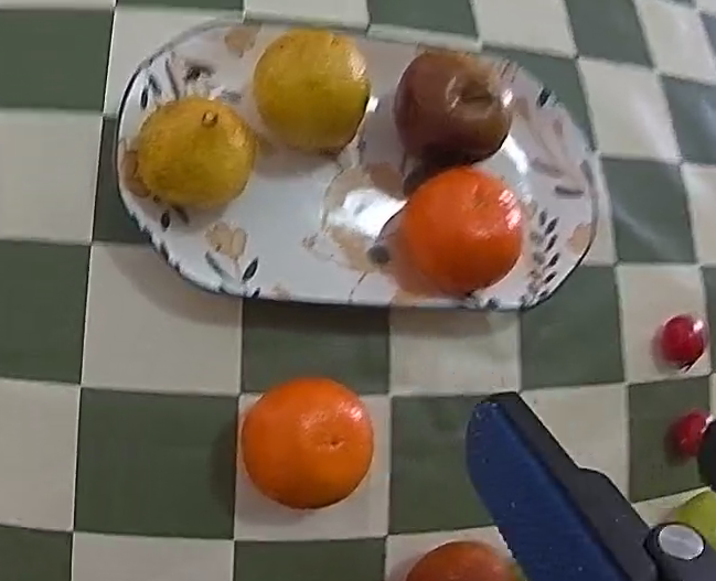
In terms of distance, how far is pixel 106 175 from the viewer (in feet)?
1.111

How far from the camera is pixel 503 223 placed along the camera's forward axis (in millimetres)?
333

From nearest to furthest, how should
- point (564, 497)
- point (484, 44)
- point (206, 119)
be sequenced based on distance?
point (564, 497) < point (206, 119) < point (484, 44)

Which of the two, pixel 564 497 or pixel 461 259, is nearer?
pixel 564 497

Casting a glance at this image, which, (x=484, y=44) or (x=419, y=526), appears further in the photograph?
(x=484, y=44)

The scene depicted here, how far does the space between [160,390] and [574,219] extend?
9.92 inches

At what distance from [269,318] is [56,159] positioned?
0.144m

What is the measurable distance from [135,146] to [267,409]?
14.7 centimetres

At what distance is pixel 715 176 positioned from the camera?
465 millimetres

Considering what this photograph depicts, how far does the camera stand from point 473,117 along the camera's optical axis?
13.31 inches

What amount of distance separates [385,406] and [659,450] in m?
0.193

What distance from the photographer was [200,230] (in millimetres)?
336

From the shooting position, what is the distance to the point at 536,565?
9.6 cm

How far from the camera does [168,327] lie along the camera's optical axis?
332 mm

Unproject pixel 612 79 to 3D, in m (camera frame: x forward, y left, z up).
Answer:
(0.455, -0.193, 0.143)

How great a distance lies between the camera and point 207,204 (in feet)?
1.016

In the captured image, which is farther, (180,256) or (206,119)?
(180,256)

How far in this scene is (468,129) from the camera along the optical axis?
33.8cm

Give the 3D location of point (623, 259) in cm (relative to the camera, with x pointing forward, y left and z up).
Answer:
(42.0, -17.6, 1.5)

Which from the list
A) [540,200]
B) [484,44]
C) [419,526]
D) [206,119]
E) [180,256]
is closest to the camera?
[206,119]

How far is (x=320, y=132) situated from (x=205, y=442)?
16.5cm

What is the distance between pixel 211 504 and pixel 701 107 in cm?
45.2

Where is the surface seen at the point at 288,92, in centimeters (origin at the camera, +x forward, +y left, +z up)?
(31.6, 3.2, 9.5)
